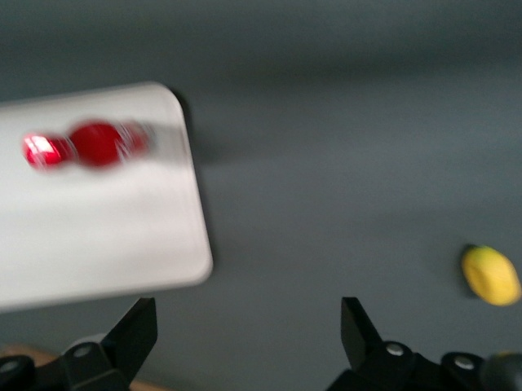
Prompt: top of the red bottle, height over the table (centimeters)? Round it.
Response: Its top is 17 centimetres up.

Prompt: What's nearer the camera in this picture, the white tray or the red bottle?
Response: The red bottle, I think.

